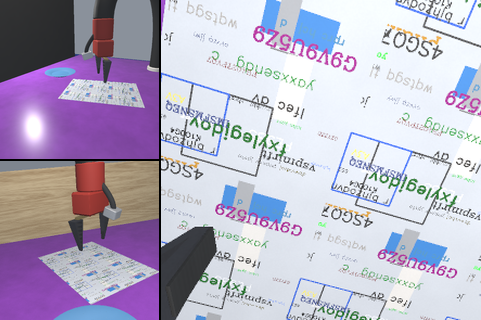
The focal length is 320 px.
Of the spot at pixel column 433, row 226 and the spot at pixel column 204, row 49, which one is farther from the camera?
The spot at pixel column 433, row 226

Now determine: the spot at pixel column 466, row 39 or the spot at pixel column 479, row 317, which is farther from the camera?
The spot at pixel column 479, row 317

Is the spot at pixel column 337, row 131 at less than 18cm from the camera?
Yes

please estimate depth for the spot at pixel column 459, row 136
14cm

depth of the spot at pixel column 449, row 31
12cm

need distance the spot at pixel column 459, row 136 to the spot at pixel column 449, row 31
4cm

